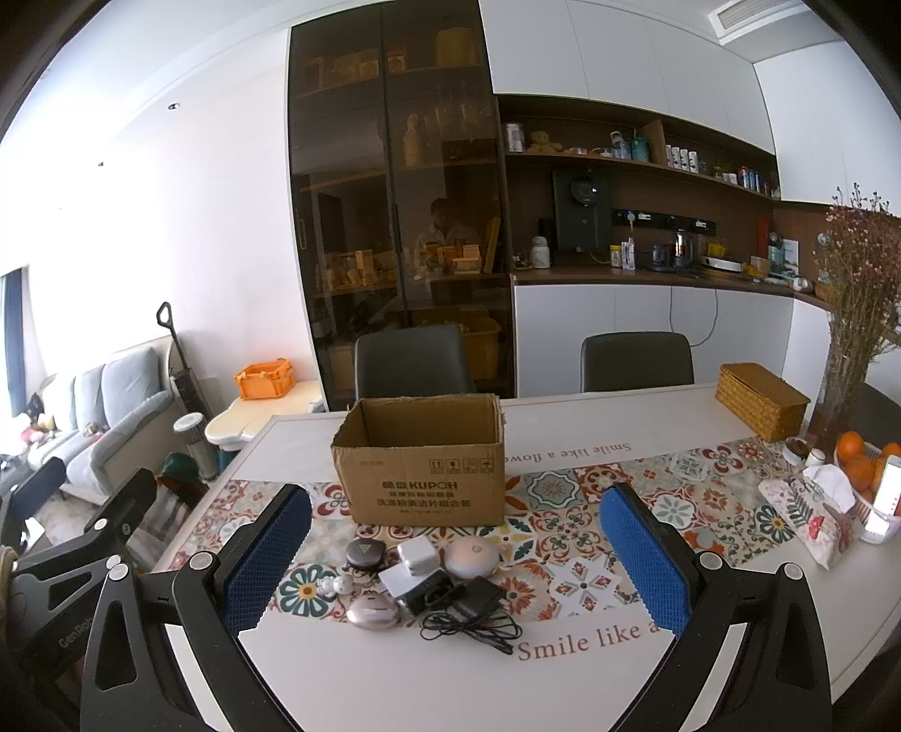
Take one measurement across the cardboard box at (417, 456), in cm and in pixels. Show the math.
Real size ≈ 20.3 cm
Edges: (415, 397), (420, 526)
Apparent size = √((420 - 415)² + (526 - 397)²) = 129 px
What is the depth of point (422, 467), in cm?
43.9
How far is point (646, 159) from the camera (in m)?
1.172
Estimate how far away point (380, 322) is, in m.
1.423
